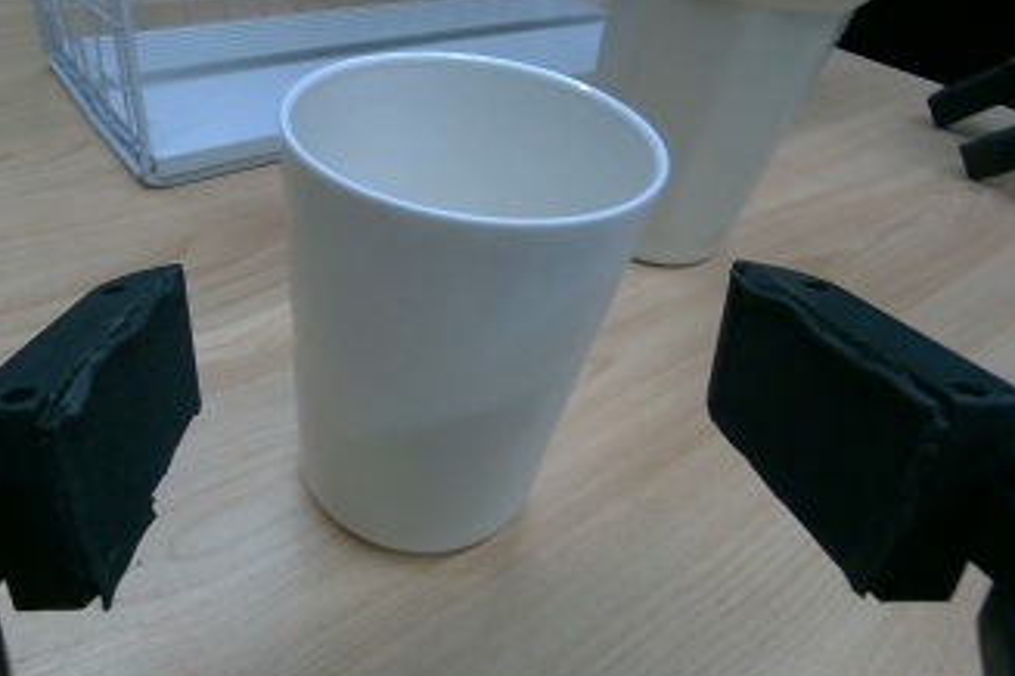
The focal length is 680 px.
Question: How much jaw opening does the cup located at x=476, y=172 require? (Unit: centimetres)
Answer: 6.2 cm

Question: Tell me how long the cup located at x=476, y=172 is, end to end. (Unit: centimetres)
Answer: 12.0 cm

